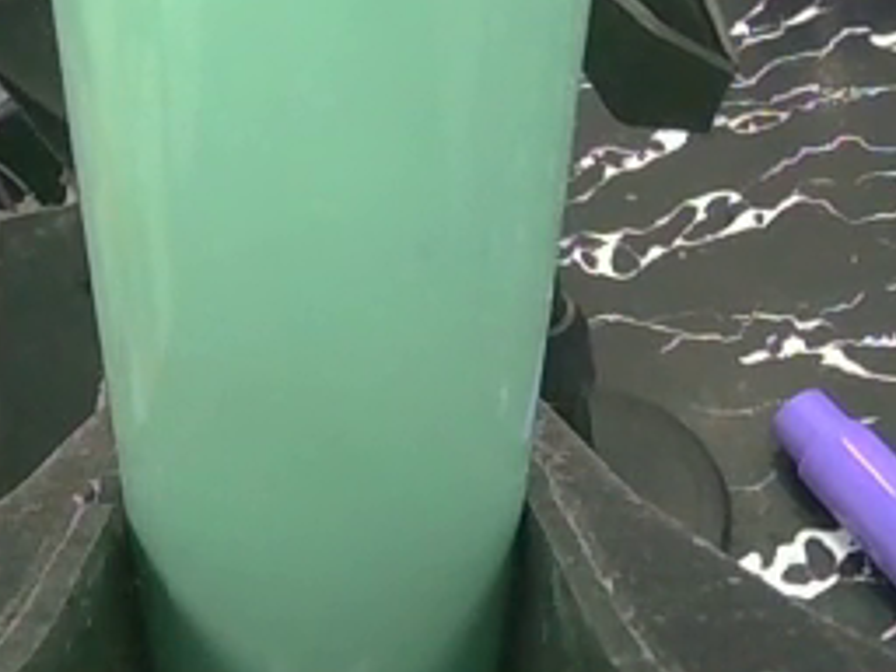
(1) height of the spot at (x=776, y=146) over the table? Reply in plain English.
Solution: Its height is 0.0 centimetres.
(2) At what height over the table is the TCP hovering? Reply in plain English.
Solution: The drop is 37.2 centimetres.
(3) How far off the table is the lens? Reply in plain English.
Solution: The camera is at 50.0 centimetres.
